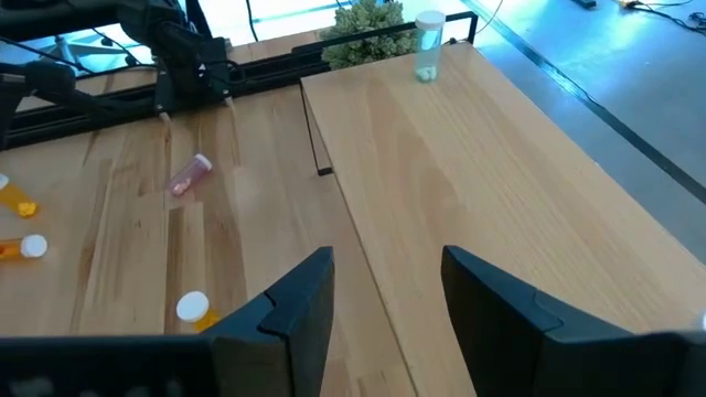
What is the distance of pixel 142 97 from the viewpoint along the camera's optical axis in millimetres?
603

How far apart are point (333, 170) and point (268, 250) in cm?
17.3

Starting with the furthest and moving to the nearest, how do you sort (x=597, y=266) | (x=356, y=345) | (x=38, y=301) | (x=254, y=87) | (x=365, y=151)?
1. (x=254, y=87)
2. (x=38, y=301)
3. (x=356, y=345)
4. (x=365, y=151)
5. (x=597, y=266)

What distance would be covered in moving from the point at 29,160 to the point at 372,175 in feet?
1.897

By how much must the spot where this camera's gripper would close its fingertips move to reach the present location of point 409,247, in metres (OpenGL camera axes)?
(0.023, -0.014, -0.130)

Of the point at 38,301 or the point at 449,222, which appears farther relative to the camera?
the point at 38,301

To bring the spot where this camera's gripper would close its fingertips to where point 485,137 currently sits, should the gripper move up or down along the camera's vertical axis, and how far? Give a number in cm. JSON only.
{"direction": "up", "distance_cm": 7.0}

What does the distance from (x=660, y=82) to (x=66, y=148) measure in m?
2.527

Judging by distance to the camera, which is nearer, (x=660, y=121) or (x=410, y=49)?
(x=410, y=49)

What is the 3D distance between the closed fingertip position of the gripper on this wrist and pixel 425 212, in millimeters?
152

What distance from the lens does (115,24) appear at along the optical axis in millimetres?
799

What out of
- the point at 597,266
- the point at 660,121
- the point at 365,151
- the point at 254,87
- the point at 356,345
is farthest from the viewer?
the point at 660,121

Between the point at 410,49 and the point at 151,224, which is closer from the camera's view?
the point at 151,224

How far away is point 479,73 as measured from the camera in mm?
362

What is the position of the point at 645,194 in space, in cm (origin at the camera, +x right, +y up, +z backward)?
(116.9, 1.7, -144.9)

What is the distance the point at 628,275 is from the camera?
217mm

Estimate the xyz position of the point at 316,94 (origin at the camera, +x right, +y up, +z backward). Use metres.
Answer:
(-0.044, 0.104, -0.355)

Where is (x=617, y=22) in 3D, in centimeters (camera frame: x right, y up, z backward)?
(168.0, 115.4, -231.5)

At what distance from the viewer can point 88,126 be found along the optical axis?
573mm

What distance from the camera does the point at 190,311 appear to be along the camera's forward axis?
311 mm

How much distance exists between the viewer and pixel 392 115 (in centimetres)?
32.6

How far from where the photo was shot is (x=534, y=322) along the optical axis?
0.203 ft

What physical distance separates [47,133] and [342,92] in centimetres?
52.4

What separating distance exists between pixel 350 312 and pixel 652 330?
24.4cm

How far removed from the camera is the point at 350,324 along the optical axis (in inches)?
14.00

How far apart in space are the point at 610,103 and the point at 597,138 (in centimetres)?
31.3

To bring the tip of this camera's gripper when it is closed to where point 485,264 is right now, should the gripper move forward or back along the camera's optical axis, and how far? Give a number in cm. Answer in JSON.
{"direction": "back", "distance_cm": 1.8}
